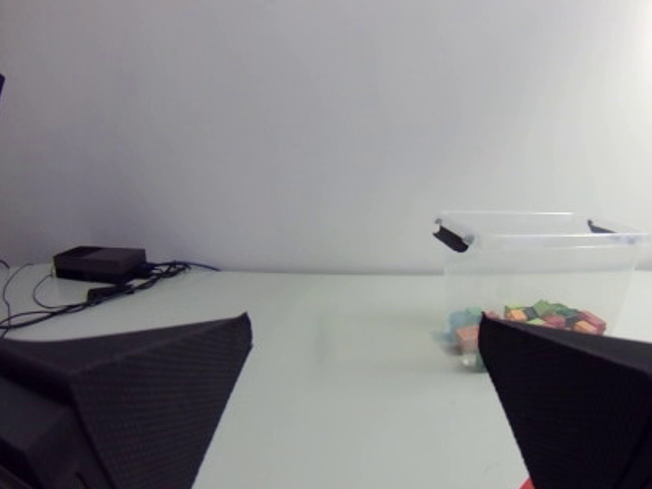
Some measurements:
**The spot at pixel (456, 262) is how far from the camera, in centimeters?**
About 40.7 centimeters from the camera.

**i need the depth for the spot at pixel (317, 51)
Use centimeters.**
I'd estimate 70.2 centimeters.

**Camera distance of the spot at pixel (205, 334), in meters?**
Roughly 0.080 meters from the viewpoint.

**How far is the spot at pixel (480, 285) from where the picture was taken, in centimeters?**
The depth is 37.2 centimeters.

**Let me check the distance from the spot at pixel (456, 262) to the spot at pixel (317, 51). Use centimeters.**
Just about 55.6 centimeters.

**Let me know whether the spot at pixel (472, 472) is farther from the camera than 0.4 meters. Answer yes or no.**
no

